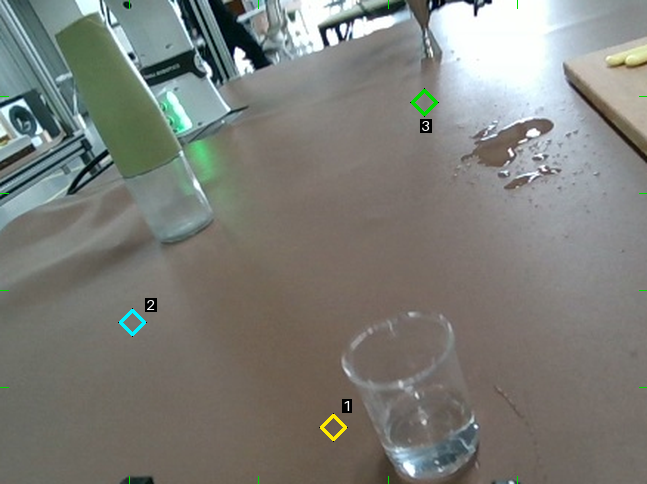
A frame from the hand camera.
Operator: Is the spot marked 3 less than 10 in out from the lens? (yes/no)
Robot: No.
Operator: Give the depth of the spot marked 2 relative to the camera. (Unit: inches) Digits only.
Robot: 19.9
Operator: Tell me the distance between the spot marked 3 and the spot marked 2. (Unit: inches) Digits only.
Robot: 20.1
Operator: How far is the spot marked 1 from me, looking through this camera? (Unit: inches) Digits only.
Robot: 11.7
